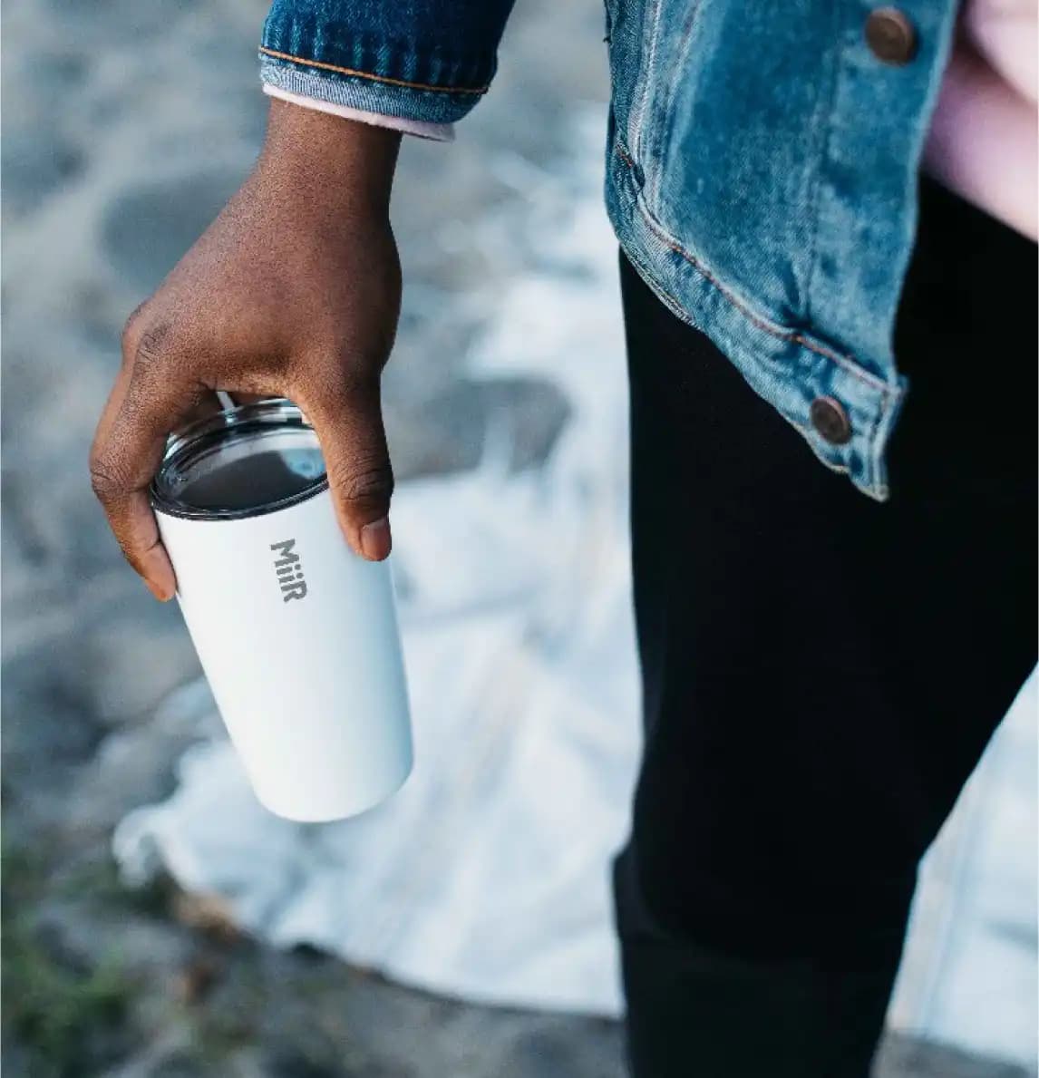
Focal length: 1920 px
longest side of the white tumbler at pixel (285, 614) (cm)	19
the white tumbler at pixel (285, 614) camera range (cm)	83
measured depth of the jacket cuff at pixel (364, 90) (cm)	77
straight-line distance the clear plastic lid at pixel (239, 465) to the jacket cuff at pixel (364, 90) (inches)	7
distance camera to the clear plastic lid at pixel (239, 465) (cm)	85
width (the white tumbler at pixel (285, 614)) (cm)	9
